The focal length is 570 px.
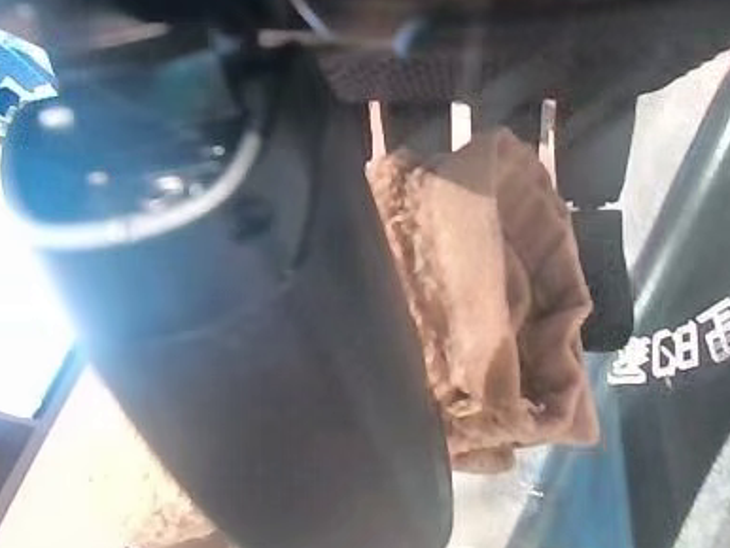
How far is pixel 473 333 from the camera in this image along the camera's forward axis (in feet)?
0.31

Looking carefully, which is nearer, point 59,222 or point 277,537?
point 59,222

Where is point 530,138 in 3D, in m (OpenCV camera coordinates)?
(0.035, -0.028, 0.115)

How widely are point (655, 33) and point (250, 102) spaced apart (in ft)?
0.14

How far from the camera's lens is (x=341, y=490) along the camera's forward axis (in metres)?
0.07

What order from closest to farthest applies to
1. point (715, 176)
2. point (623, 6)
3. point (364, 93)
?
point (623, 6) → point (364, 93) → point (715, 176)

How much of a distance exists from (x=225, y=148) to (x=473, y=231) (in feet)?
0.19

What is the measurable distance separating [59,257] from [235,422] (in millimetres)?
24

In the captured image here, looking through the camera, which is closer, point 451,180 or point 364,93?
point 364,93

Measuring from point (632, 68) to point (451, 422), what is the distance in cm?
6.1

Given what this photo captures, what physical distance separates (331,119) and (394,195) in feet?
0.16

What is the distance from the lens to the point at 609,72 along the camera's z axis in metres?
0.07

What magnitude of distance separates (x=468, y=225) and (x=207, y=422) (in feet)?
0.18

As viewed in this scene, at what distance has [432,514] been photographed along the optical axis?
0.266 feet

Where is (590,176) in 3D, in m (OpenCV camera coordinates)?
(0.051, -0.022, 0.120)

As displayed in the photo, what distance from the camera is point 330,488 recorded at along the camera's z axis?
72 millimetres

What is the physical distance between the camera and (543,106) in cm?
10.9

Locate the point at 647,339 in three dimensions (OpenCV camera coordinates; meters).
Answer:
(0.139, 0.033, 0.260)

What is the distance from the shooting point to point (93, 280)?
5.5 centimetres

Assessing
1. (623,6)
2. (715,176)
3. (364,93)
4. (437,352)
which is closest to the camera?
(623,6)

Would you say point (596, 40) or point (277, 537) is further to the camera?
point (277, 537)

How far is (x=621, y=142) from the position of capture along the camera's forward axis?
0.377 ft

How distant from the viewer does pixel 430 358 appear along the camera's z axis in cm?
9.6
